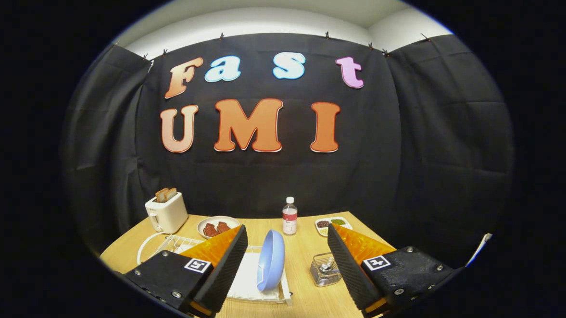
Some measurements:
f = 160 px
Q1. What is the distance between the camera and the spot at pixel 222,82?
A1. The camera is 708 mm from the spot at pixel 222,82.

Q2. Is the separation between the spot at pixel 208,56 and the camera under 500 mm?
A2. no

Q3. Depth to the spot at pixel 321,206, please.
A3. It's roughly 818 mm from the lens.

